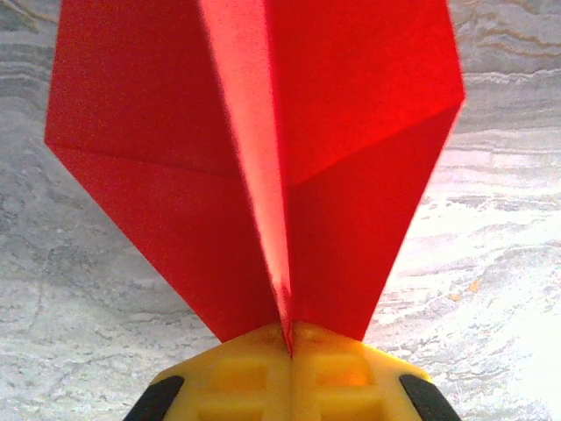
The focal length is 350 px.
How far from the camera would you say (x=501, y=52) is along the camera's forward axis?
9.5cm

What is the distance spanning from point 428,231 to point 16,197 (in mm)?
114

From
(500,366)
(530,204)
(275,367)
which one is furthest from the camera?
(500,366)

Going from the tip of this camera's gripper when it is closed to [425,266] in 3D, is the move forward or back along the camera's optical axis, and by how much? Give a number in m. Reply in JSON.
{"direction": "forward", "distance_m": 0.020}

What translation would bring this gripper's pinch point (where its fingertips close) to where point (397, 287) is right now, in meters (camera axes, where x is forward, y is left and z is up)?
(0.020, -0.036, 0.010)

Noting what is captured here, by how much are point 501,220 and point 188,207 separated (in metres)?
0.101

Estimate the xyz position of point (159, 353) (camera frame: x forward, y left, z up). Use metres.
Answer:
(0.103, 0.038, -0.043)

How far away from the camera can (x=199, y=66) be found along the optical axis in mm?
65

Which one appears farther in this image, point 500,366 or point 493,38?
point 500,366

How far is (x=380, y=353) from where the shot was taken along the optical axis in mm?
71

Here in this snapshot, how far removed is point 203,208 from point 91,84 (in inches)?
1.24

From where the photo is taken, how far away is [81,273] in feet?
0.299

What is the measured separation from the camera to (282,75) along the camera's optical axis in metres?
0.075

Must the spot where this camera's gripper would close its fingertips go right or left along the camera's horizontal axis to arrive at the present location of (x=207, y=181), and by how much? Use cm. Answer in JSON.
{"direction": "left", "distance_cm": 1.7}

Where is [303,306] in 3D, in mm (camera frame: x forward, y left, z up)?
(86, -5, -24)

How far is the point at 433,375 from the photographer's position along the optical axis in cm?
13.0

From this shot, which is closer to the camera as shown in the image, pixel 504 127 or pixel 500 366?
pixel 504 127

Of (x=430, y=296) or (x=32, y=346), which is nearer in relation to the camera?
(x=32, y=346)

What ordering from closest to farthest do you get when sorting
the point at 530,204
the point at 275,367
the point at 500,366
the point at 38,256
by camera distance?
the point at 275,367, the point at 38,256, the point at 530,204, the point at 500,366

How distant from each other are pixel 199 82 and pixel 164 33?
1.1 centimetres

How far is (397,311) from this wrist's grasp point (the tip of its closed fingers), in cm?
4.4

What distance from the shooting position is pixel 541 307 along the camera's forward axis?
0.426 ft

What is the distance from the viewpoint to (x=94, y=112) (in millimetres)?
66

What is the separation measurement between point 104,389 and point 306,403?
3.13 inches

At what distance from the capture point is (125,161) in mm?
68

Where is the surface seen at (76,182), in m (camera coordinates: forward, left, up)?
(0.084, 0.051, 0.007)

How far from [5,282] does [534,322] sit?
0.578 feet
